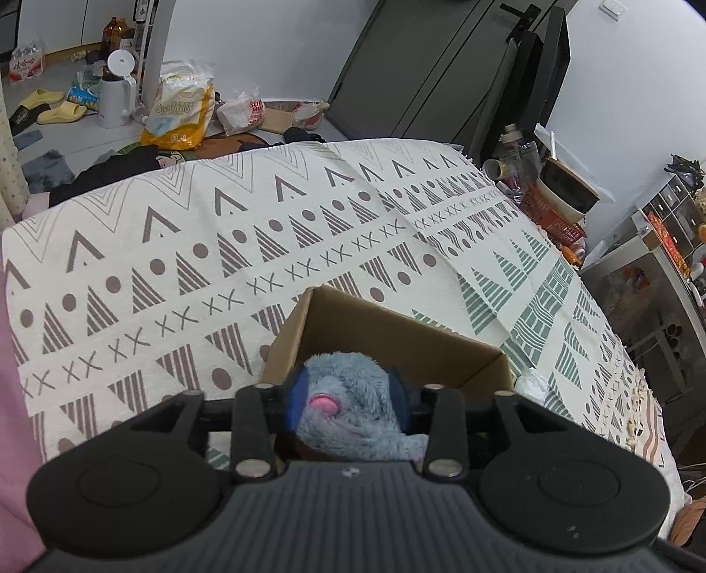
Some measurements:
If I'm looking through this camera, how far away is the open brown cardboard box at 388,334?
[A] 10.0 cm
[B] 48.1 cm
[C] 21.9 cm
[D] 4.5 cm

[C] 21.9 cm

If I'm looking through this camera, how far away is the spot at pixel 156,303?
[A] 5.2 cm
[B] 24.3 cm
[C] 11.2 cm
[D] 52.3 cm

[B] 24.3 cm

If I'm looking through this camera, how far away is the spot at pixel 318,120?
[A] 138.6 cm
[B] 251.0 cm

[A] 138.6 cm

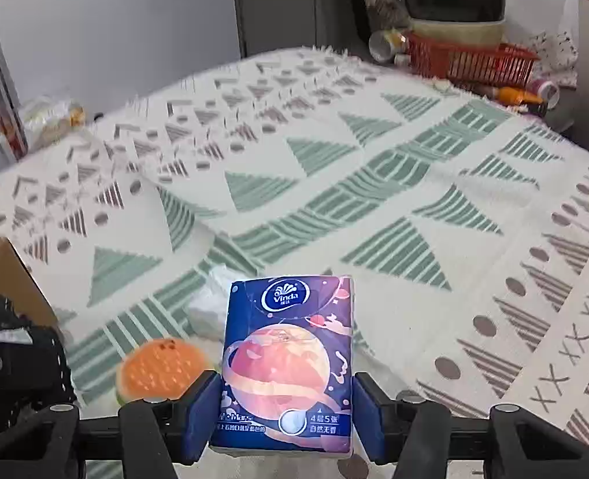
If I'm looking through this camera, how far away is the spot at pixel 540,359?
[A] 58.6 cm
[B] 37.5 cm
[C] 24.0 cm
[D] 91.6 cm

[C] 24.0 cm

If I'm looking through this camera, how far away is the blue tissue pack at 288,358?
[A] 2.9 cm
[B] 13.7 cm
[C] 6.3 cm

[B] 13.7 cm

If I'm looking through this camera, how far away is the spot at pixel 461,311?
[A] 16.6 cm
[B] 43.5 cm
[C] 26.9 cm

[C] 26.9 cm

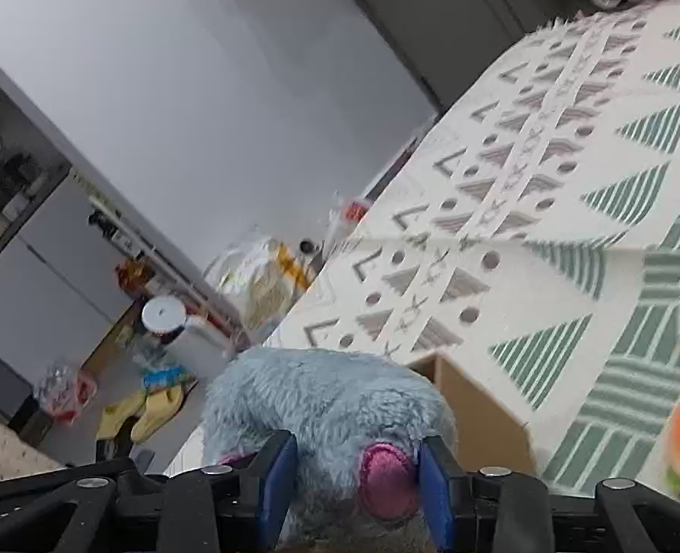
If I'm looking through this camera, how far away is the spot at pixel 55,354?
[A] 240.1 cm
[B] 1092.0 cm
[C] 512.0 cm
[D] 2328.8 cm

[A] 240.1 cm

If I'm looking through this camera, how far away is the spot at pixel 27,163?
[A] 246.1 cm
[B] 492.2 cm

[A] 246.1 cm

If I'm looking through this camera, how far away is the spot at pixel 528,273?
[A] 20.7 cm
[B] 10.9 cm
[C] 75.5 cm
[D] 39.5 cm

[D] 39.5 cm

